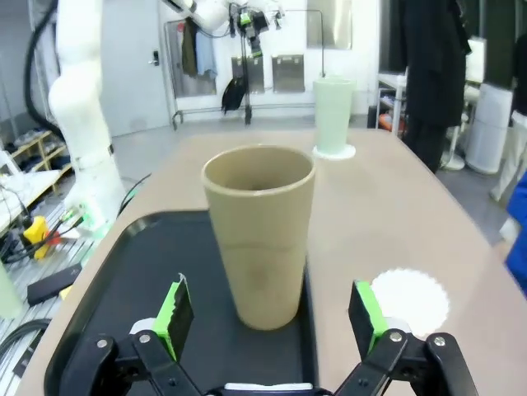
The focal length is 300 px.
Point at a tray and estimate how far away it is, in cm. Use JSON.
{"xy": [141, 281], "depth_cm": 33.3}
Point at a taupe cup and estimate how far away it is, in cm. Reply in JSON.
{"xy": [260, 234], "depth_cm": 20.3}
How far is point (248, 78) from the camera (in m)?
3.59
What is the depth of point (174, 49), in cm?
340.8
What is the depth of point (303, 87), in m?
3.73
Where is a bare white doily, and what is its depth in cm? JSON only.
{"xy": [410, 299], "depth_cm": 29.6}
